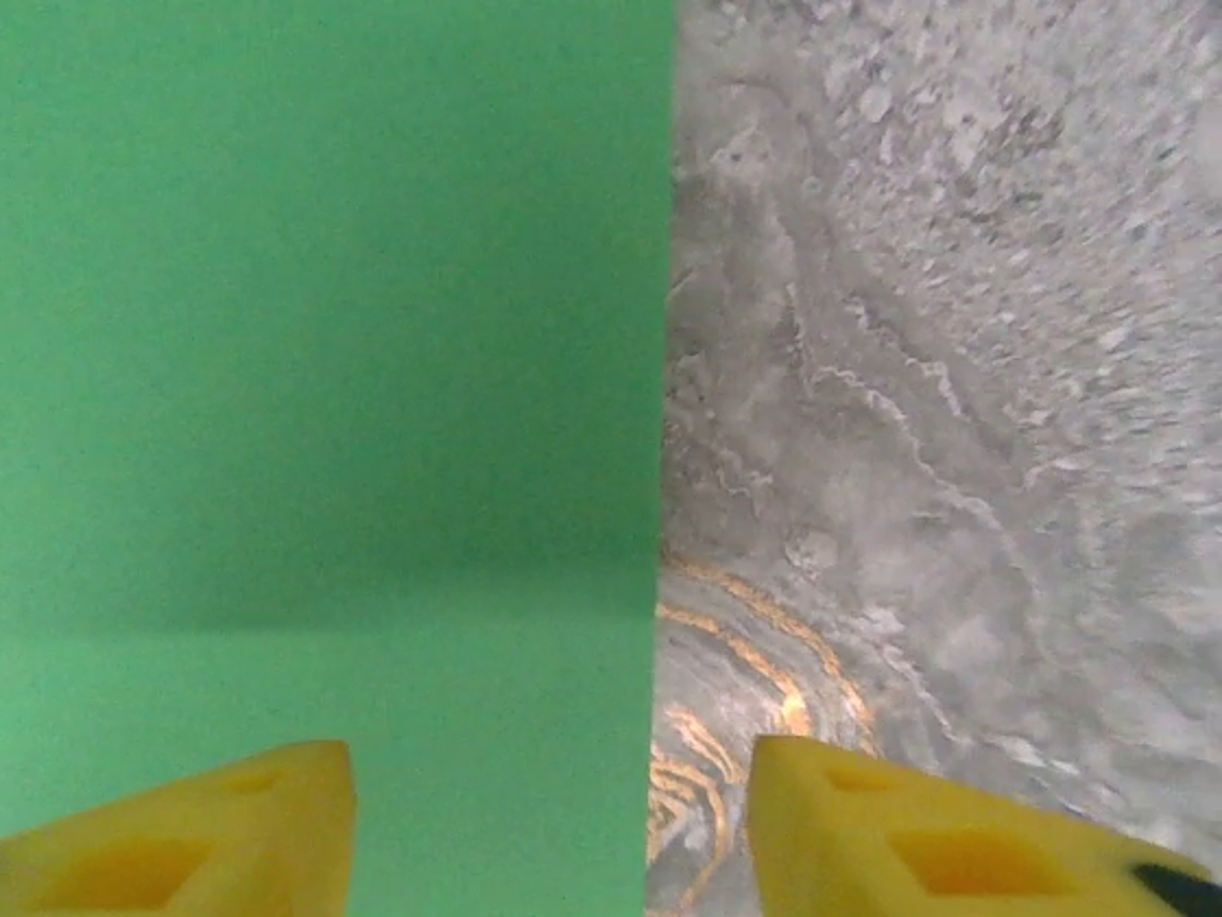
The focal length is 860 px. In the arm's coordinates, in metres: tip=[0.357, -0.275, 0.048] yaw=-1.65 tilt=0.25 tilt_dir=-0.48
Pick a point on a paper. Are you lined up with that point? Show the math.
Paper: at (262, 376)
Spot straight below the gripper: (527, 673)
Error right in the image ≈ -0.032 m
Error up in the image ≈ 0.043 m
Image right, in the arm's axes = (cos(yaw), sin(yaw)) = (cos(-1.65), sin(-1.65)) = (-0.079, -0.997)
Image up, in the arm's axes = (-sin(yaw), cos(yaw)) = (0.997, -0.079)
Move = error right × image right + error up × image up = -0.032 × (-0.079, -0.997) + 0.043 × (0.997, -0.079) = (0.045, 0.029) m
Goal = tip + move = (0.357, -0.275) + (0.045, 0.029) = (0.402, -0.246) m
Distance to move = √(0.045² + 0.029²) = 0.054 m
Lined up (within 0.02 m)? 0.054 ≥ 0.02, so no
